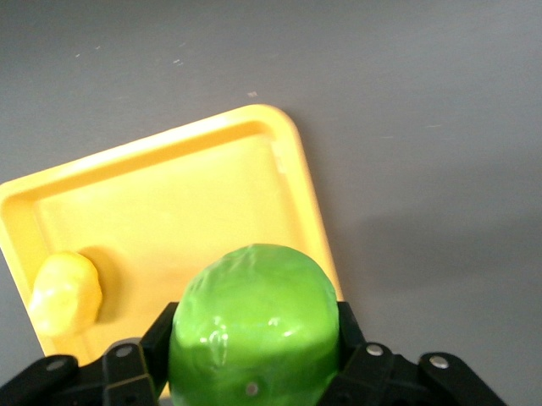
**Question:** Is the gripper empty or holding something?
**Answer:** Holding something green

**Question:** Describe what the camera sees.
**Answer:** A black gripper holds a shiny, round green object at the bottom of the view. Behind it, a yellow tray with a small yellow object in it sits on a plain grey surface.

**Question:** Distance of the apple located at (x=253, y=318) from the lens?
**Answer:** About 10.9 centimeters

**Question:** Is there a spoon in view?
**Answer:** No, there isn't.

